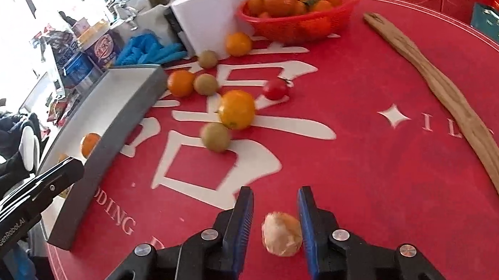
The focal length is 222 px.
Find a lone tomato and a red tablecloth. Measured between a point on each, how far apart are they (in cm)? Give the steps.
Lone tomato: at (275, 89), depth ≈ 20.0 cm
Red tablecloth: at (363, 163), depth ≈ 15.3 cm
Offset in the image plane ≈ 9.0 cm
Depth offset = 20.0 − 15.3 = 4.7 cm
Total distance = √(offset in the image plane² + depth offset²) = √(9.0² + 4.7²) = 10.2 cm
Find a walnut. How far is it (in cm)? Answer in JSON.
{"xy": [282, 234], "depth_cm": 10.9}
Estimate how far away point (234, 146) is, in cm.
19.1
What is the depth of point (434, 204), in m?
0.119
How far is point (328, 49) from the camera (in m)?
0.247
